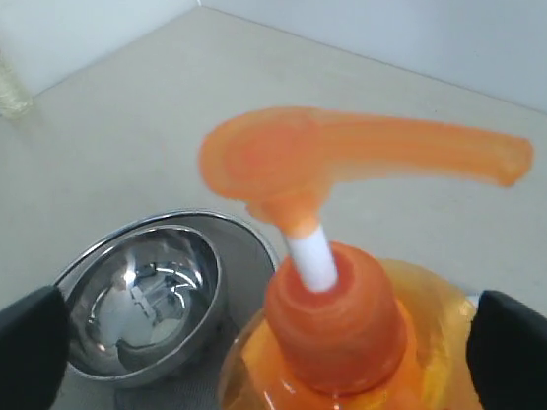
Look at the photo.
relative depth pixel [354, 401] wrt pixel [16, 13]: -27.2 inches
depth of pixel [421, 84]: 25.3 inches
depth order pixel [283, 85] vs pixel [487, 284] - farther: pixel [283, 85]
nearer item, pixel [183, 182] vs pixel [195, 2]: pixel [183, 182]
